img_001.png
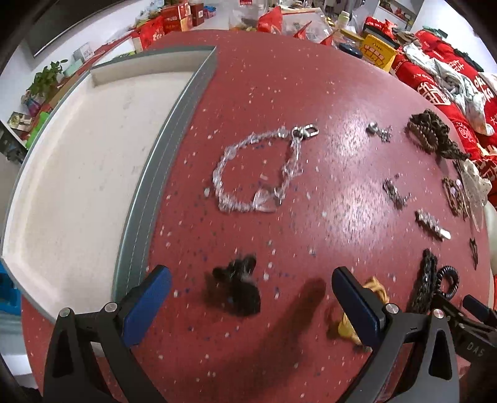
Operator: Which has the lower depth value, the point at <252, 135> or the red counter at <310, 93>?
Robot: The point at <252, 135>.
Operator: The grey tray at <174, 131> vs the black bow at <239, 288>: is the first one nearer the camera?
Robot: No.
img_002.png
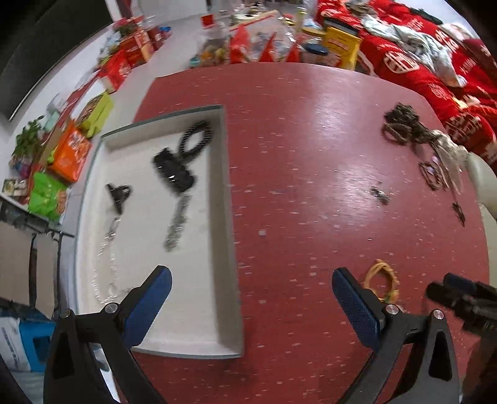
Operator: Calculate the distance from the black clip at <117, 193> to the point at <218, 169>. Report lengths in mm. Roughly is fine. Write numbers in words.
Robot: One hundred thirty-four millimetres.
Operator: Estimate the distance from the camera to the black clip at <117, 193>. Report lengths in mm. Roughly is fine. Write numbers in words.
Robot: One hundred ninety-nine millimetres.
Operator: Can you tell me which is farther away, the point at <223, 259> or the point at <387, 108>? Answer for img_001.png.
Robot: The point at <387, 108>.
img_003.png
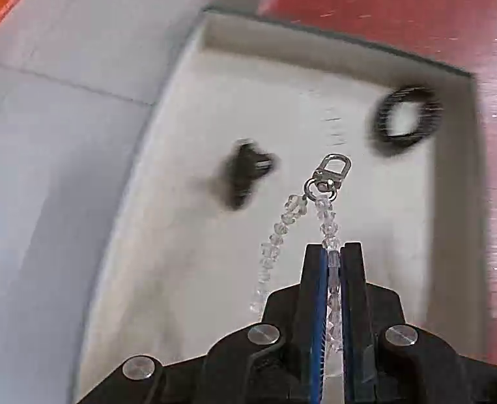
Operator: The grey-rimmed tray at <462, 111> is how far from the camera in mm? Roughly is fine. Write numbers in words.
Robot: Two hundred fifty-eight millimetres.
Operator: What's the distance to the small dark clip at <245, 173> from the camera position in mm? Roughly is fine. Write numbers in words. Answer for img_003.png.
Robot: Two hundred thirty-one millimetres.
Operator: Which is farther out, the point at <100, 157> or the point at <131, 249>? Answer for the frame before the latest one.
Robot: The point at <100, 157>.
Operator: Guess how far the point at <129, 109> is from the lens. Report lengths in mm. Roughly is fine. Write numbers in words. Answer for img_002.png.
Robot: One thousand one hundred twenty-one millimetres.
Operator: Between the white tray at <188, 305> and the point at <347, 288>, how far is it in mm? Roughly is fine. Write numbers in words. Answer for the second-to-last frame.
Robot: One hundred fifty-seven millimetres.
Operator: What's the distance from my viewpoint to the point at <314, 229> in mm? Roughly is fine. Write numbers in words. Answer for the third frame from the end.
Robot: One hundred twenty-eight millimetres.
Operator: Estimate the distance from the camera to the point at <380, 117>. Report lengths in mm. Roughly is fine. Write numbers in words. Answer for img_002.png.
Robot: Two hundred sixty-eight millimetres.
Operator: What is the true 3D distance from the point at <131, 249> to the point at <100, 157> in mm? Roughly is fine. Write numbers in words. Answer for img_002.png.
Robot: One hundred sixty-four millimetres.
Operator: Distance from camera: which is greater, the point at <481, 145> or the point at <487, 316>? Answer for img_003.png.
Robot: The point at <481, 145>.
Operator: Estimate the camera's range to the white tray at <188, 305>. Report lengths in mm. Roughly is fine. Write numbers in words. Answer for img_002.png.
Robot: One hundred seventy-six millimetres.
